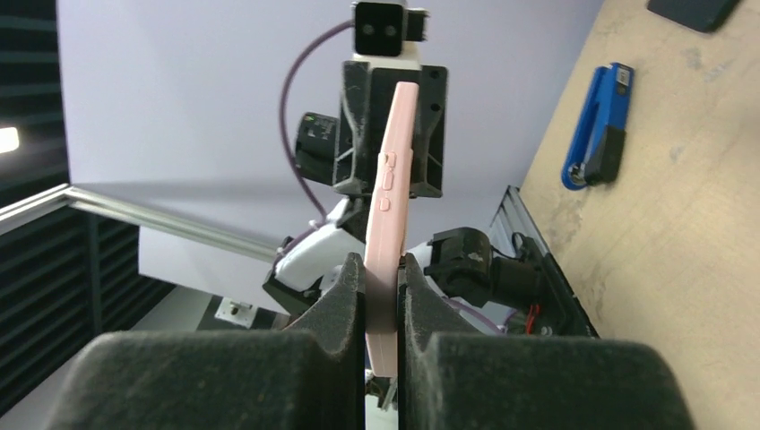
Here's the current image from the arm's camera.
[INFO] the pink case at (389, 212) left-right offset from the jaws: Right by 0.1 inches.
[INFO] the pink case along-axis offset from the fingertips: 0.3 inches.
